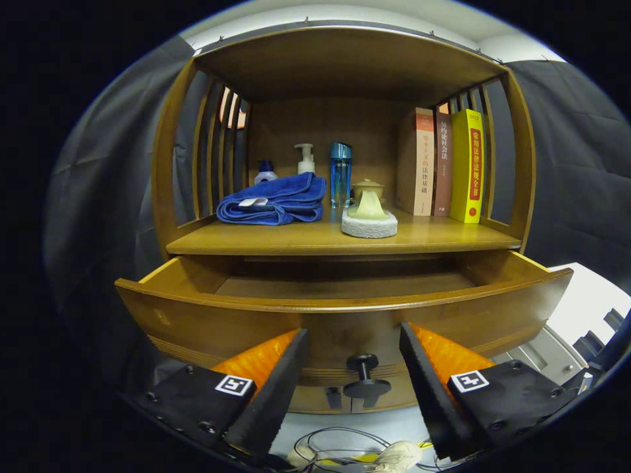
### Tell me the distance between the folded blue terry towel at 271,200 and pixel 234,102. Give it in centimeters. Round it.
35

### What's the range from the camera to the folded blue terry towel at 271,200, in centimeters? Round it.
36

### Give me the range from the camera to pixel 294,135. Give it in centimeters. Round it.
53

